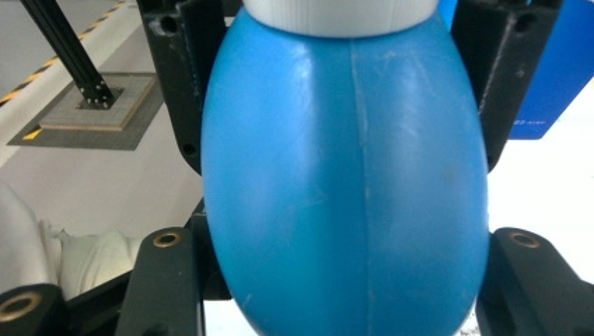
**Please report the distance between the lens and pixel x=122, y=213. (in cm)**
109.2 centimetres.

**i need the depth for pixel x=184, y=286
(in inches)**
2.5 inches.

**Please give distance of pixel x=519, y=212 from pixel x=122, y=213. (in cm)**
116.8 centimetres.

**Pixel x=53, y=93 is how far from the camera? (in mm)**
1666 millimetres.

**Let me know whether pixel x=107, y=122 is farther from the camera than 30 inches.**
Yes.

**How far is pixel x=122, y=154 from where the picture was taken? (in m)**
1.291 metres.

